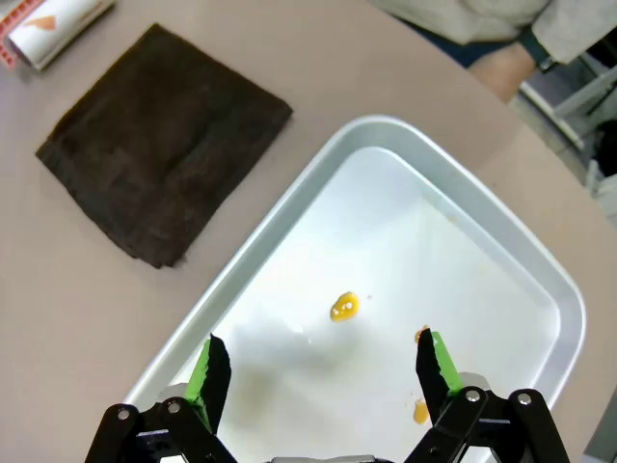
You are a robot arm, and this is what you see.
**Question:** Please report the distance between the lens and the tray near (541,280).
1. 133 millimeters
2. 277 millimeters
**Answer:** 2

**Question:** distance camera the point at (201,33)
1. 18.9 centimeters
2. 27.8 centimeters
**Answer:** 2

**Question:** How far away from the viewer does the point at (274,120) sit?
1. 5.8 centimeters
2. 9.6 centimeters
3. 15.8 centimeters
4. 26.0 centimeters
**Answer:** 4

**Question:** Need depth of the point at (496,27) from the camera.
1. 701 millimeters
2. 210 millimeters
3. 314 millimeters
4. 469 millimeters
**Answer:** 3

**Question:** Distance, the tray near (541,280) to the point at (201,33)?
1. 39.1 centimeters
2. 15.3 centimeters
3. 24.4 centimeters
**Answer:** 1

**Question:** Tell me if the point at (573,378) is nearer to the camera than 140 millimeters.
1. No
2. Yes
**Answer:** 1

